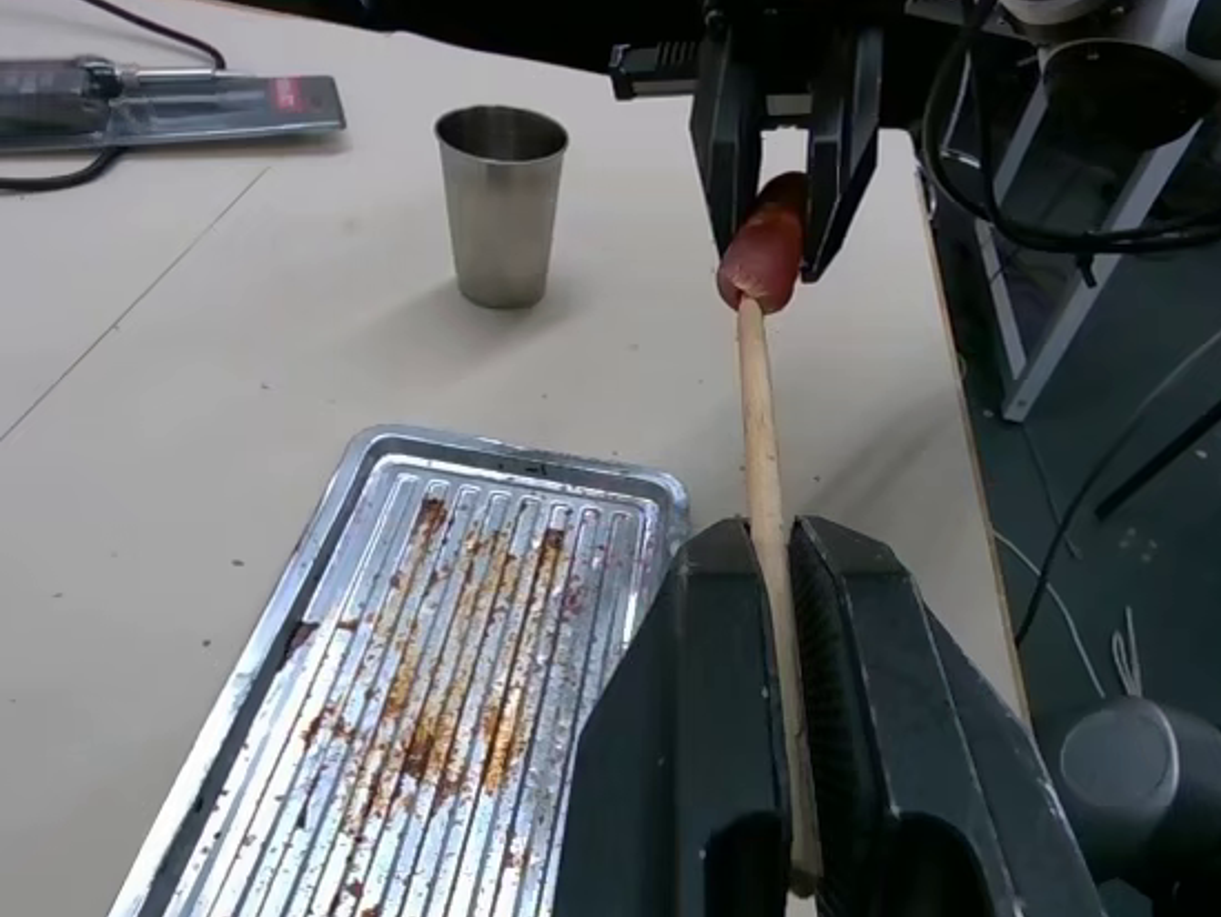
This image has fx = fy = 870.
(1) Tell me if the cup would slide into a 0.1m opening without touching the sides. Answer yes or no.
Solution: Yes
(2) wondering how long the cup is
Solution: 0.097m
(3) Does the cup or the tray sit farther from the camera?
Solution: The cup
